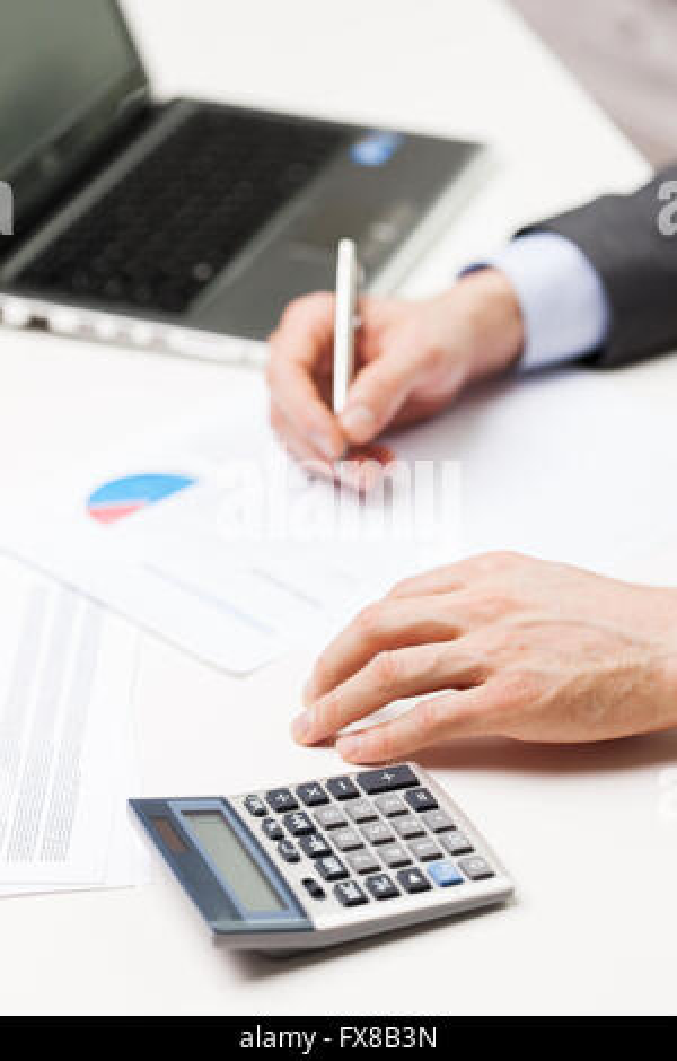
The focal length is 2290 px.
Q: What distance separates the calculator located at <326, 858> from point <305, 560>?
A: about 22.1 cm
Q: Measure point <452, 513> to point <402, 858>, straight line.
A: about 26.6 cm
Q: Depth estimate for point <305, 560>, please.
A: about 114.4 cm
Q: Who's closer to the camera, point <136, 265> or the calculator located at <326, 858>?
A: the calculator located at <326, 858>
